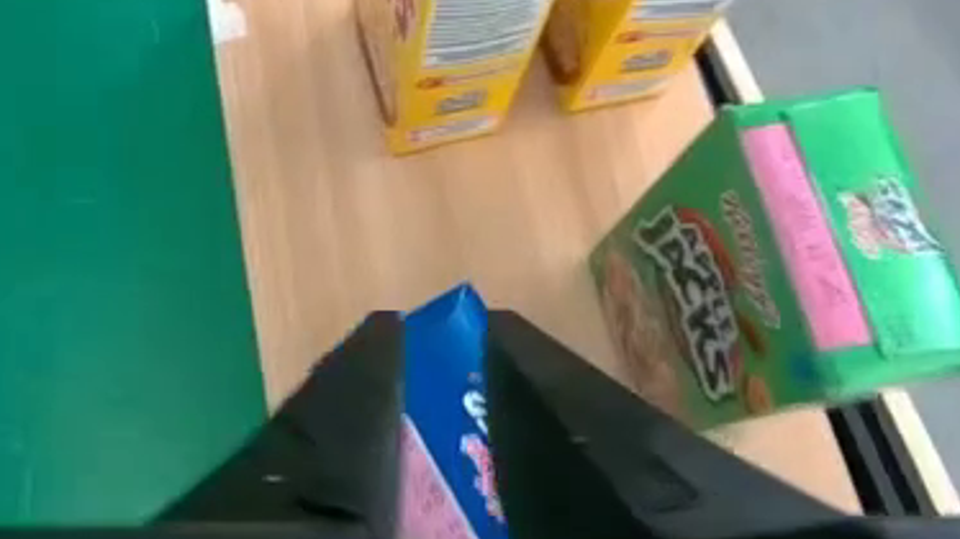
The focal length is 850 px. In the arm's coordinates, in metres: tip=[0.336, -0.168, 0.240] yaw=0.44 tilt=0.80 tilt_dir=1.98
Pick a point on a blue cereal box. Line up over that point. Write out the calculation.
Blue cereal box: at (455, 537)
Going straight down, the gripper lands at: (423, 447)
Gap right in the picture ≈ 0.006 m
Gap up in the picture ≈ -0.017 m
Picture right, in the arm's axes = (cos(yaw), sin(yaw)) = (cos(0.44), sin(0.44)) = (0.905, 0.426)
Picture up, in the arm's axes = (-sin(yaw), cos(yaw)) = (-0.426, 0.905)
Move = gap right · picture right + gap up · picture up = 0.006 · (0.905, 0.426) + (-0.017) · (-0.426, 0.905) = (0.013, -0.013) m
New position = tip + move = (0.336, -0.168) + (0.013, -0.013) = (0.349, -0.181) m
Distance to move = √(0.013² + (-0.013)²) = 0.018 m
Lined up before the move (within 0.02 m)? 0.018 < 0.02, so yes
